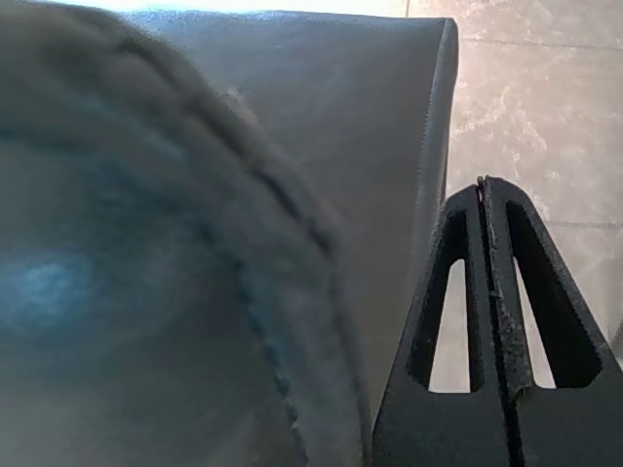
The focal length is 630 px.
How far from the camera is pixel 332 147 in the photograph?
370mm

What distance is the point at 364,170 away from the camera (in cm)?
36.0

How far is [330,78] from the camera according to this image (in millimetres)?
408

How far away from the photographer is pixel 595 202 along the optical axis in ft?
3.591

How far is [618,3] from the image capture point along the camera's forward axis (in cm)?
157.4

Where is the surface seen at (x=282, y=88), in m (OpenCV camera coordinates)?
(-0.017, -0.092, 0.407)

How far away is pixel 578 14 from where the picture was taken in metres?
1.546

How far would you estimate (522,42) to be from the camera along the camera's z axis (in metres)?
1.468

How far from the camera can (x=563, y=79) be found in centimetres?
135.7

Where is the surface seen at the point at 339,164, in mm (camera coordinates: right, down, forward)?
(17, -40, 364)

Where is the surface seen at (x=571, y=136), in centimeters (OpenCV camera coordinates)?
(53.4, -20.0, 122.4)

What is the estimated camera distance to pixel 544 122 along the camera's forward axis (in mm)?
1260

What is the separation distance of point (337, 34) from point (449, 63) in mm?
81
